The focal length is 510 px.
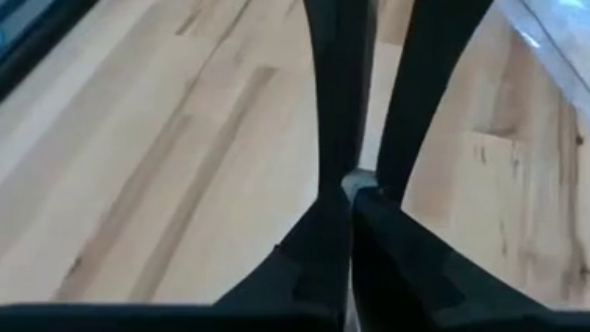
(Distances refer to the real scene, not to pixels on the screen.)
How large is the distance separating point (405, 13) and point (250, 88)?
16.6 centimetres

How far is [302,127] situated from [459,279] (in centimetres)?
32.2

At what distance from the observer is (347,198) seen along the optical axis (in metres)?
0.100

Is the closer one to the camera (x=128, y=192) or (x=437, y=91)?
(x=437, y=91)

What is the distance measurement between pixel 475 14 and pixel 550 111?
32.1 cm

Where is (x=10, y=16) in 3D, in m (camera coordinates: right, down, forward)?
(-1.028, -0.541, 1.787)

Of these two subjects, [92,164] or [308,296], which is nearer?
[308,296]

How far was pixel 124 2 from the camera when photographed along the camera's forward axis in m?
0.488

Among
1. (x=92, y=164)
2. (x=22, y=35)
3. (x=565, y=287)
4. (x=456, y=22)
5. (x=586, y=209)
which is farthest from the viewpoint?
(x=22, y=35)

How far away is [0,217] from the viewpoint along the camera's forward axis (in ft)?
1.147

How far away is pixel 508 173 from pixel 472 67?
108 mm

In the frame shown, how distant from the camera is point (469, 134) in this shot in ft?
1.222

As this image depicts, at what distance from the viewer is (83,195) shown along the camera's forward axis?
0.357 metres

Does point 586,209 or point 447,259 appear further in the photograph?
point 586,209

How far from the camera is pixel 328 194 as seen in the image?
0.330 feet

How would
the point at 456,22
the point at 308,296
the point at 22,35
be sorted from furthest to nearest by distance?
the point at 22,35 → the point at 456,22 → the point at 308,296

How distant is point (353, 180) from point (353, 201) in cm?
2.0

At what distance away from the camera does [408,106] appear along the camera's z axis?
111 millimetres

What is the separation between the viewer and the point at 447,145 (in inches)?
14.47

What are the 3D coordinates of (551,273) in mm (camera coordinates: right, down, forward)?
(155, 65, 308)

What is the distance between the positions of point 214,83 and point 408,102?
323mm

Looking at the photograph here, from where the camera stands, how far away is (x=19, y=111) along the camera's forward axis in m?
0.408

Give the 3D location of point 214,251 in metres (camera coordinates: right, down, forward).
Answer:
(-0.051, 0.054, 0.327)
